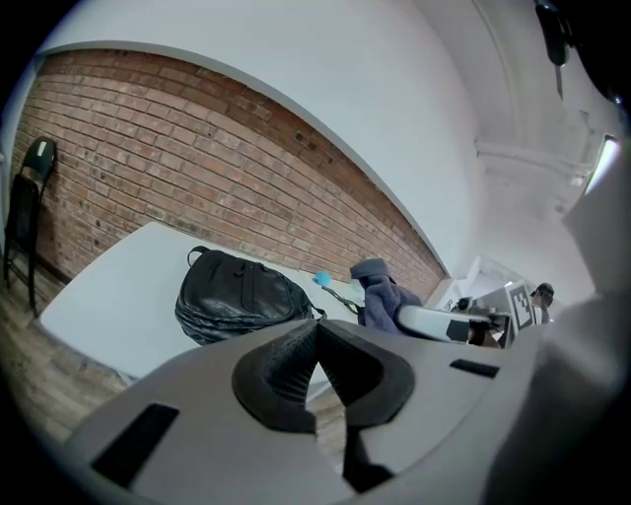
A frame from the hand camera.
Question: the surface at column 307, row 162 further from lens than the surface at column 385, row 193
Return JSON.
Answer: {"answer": false}

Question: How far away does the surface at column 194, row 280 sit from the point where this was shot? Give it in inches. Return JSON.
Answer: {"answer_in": 10.5}

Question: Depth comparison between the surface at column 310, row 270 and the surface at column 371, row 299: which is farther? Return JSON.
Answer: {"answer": "surface at column 310, row 270"}

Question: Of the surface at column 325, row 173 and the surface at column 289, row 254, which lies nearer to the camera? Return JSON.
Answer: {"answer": "surface at column 325, row 173"}

